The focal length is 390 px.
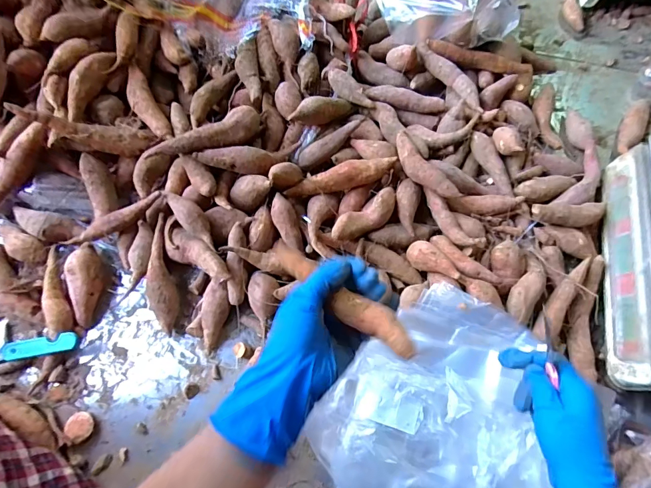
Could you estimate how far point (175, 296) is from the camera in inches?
20.35

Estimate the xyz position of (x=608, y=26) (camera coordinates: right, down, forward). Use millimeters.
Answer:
(551, -423, 701)

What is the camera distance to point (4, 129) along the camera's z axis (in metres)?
0.568

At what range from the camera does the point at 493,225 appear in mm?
520

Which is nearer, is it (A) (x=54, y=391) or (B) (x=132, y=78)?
(A) (x=54, y=391)

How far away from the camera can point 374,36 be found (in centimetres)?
68.9

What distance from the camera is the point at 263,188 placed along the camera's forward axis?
0.527 m

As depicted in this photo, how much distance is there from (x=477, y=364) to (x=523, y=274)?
0.133 m

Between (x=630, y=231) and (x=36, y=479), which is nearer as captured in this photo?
(x=36, y=479)

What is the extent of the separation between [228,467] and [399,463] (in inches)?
8.98

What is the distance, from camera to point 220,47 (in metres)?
0.645

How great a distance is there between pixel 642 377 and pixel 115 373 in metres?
0.626

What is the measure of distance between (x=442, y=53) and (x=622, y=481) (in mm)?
613

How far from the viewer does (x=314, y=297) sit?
1.024 ft

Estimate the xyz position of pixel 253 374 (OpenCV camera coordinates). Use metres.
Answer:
(-0.055, 0.102, 0.307)

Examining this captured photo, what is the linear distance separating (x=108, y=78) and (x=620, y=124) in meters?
0.804

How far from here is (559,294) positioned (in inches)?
18.35

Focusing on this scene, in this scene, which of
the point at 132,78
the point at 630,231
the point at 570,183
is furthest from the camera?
the point at 132,78

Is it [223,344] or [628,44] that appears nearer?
[223,344]

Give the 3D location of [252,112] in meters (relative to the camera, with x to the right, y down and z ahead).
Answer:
(-0.101, -0.185, 0.555)

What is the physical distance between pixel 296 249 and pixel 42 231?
0.337m

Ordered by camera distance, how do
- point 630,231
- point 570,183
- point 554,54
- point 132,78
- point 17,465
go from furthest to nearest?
point 554,54 → point 132,78 → point 570,183 → point 630,231 → point 17,465

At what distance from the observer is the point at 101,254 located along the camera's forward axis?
1.837 feet
